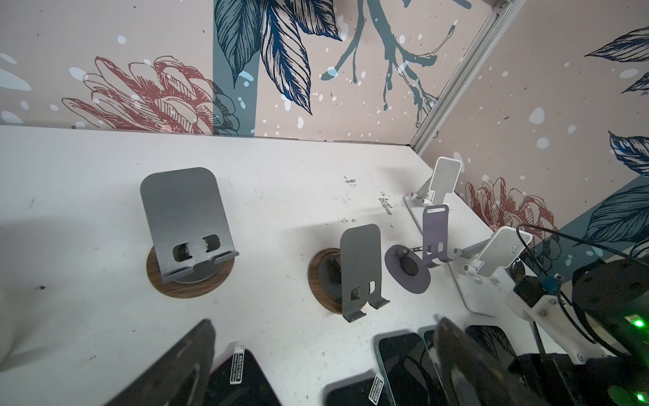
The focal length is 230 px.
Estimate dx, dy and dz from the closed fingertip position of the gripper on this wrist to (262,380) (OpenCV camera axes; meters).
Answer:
(-0.057, 0.112, 0.125)

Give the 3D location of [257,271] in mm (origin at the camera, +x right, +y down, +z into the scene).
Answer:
(-86, 90, 301)

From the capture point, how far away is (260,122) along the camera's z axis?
20.92 inches

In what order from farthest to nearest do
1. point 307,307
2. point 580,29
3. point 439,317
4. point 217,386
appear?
point 580,29 > point 439,317 > point 307,307 > point 217,386

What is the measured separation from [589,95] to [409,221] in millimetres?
437

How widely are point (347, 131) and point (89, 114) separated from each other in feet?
1.791

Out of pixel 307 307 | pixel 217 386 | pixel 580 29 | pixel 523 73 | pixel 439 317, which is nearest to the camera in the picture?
pixel 217 386

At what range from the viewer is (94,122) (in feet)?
1.303

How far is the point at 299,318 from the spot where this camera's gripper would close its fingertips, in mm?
205

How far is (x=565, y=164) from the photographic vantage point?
50.5cm

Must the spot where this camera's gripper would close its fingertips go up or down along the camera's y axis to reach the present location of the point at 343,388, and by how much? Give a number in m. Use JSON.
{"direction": "down", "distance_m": 0.135}

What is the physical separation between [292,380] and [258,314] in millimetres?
72

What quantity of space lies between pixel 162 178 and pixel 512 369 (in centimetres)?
42.8

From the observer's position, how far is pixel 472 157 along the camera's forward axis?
0.670 m

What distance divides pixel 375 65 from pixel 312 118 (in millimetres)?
196

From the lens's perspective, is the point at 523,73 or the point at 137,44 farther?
the point at 523,73

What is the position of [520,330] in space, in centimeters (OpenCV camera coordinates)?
(33.3, 20.8, 38.4)

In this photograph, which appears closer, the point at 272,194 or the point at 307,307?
the point at 307,307

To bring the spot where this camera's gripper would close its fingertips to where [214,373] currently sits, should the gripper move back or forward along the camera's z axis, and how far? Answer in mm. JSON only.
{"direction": "forward", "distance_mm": 116}

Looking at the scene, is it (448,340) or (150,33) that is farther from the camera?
(150,33)

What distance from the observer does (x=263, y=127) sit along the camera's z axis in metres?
0.541

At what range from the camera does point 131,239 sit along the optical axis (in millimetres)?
276

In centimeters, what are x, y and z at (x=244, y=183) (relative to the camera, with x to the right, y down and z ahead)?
(-13.8, -2.4, 40.0)

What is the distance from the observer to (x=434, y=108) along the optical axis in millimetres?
739

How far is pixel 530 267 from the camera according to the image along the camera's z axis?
56.5 centimetres

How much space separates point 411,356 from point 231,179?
14.29 inches

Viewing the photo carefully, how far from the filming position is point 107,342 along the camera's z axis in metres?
0.208
